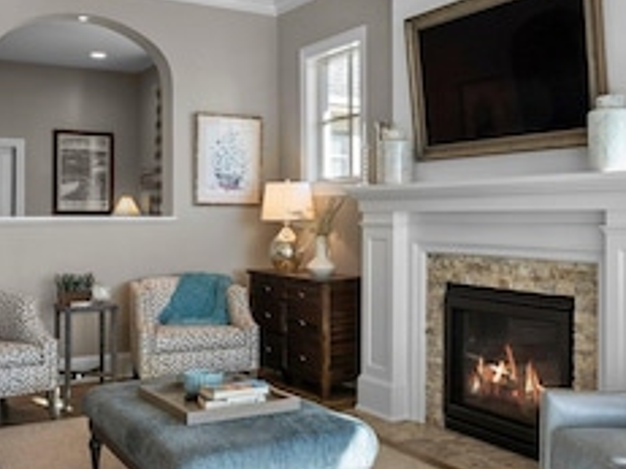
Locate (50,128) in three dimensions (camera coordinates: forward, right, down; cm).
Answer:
(871, -278, -112)

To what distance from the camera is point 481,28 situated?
4083 mm

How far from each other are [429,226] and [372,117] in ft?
3.26

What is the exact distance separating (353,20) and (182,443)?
139 inches

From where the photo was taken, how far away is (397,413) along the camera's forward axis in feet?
15.2

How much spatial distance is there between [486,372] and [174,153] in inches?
114

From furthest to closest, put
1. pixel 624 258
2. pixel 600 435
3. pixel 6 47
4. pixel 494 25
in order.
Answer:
pixel 6 47 → pixel 494 25 → pixel 624 258 → pixel 600 435

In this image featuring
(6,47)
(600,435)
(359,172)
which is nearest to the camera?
(600,435)

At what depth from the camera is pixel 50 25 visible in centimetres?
705

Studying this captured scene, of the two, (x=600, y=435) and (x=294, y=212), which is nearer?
(x=600, y=435)

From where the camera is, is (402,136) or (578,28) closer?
(578,28)

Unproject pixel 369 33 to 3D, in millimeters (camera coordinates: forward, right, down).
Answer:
(5253, 375, -1298)

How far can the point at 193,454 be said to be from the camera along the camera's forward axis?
8.49 feet

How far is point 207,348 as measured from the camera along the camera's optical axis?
204 inches

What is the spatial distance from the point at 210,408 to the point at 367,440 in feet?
1.90

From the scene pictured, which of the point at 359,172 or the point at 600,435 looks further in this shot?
the point at 359,172

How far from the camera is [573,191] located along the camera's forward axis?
347cm

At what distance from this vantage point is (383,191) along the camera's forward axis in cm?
458

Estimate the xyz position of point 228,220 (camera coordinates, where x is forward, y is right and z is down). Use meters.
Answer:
(6.20, -0.63, -0.10)

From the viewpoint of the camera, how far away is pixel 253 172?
625 centimetres

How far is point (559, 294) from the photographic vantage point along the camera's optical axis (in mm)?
3752

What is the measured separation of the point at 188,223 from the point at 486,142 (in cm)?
267

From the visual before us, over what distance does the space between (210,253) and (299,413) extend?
10.7ft
